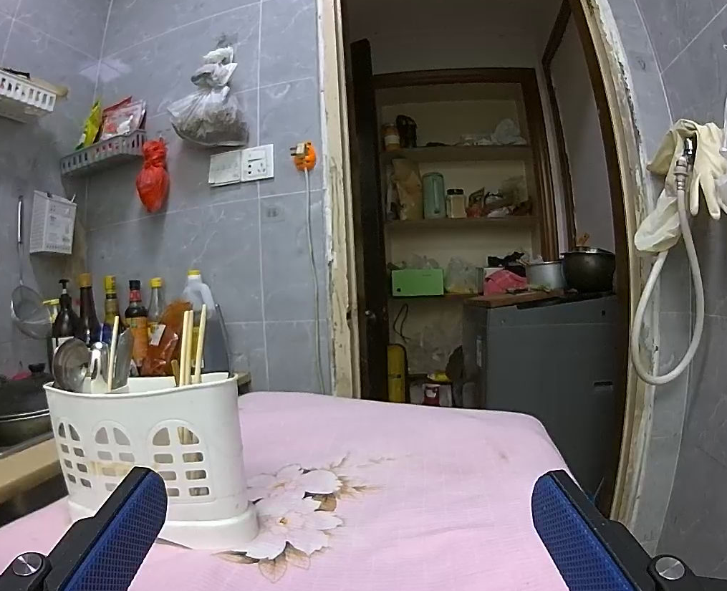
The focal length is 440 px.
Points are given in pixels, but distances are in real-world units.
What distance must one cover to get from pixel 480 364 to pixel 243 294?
2.556 ft

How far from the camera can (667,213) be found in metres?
0.74

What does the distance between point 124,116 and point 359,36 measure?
1.46 meters

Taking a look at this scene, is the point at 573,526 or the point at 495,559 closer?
the point at 573,526

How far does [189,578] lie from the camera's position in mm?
236

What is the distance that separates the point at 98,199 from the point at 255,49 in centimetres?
61.6

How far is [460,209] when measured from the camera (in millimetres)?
2214

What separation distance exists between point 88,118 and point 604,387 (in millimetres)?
1746

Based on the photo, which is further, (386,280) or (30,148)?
(386,280)

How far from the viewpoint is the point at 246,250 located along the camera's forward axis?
1.03m

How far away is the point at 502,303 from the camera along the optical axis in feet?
4.24

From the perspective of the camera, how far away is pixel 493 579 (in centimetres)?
23.1

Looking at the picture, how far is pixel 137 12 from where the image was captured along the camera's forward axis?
108.8cm

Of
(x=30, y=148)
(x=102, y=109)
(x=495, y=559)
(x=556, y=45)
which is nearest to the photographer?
(x=495, y=559)

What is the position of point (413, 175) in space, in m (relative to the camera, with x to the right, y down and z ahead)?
(0.264, -0.635, 2.255)

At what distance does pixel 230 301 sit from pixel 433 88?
178.4cm

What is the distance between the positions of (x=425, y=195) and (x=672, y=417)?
1.67 metres

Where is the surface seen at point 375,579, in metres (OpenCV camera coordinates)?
(0.010, 0.187, 0.248)

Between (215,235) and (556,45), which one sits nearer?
(215,235)

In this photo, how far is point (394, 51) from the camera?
2.12 m

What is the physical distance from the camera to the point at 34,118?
0.85 m

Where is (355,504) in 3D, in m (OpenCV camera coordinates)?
(-0.006, 0.185, 0.361)

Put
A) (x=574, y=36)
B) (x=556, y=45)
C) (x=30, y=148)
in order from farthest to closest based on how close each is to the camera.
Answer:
1. (x=556, y=45)
2. (x=574, y=36)
3. (x=30, y=148)
